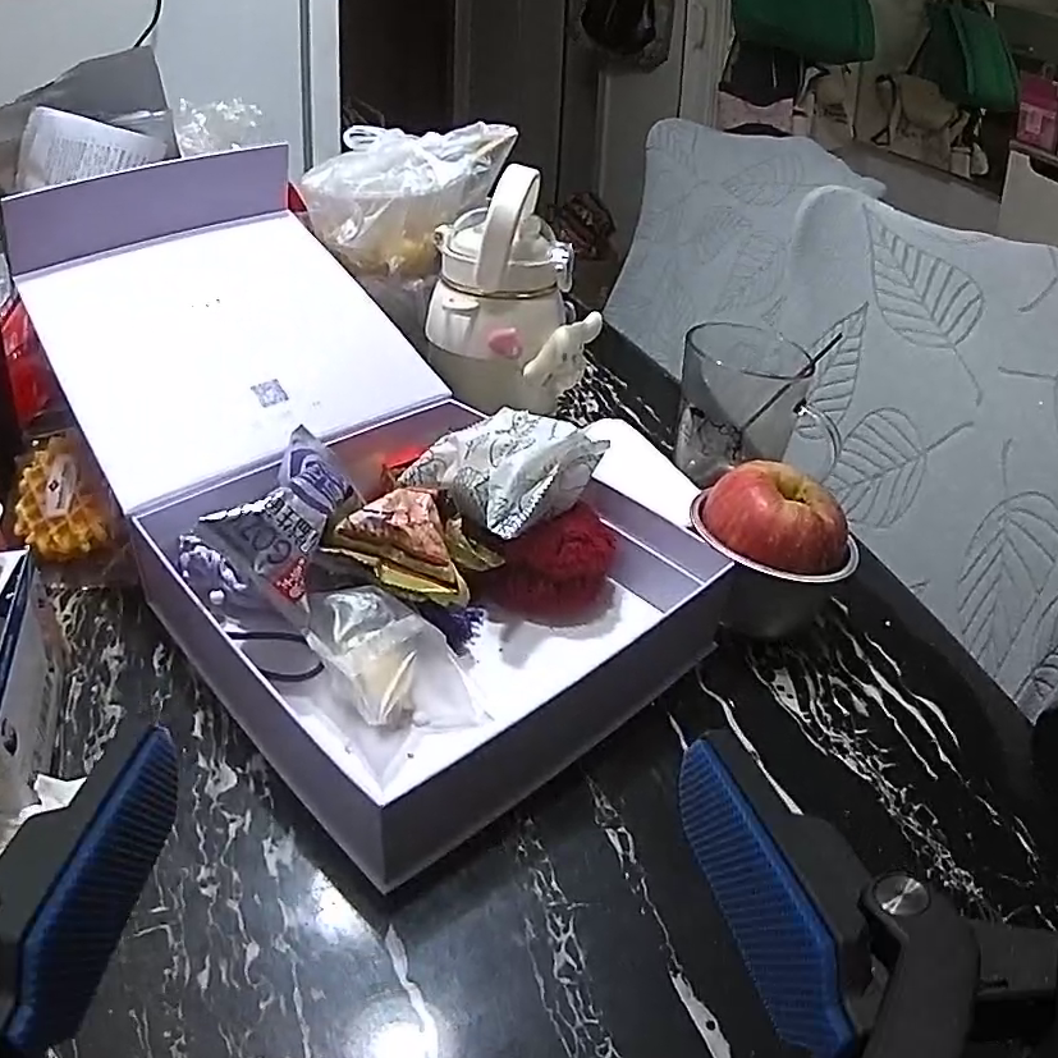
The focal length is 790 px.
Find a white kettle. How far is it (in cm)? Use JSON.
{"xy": [499, 335], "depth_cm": 49.6}
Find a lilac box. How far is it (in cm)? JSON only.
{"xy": [193, 317], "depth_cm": 48.1}
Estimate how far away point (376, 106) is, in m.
3.512
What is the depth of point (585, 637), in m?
0.399
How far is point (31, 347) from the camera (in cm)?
46.8
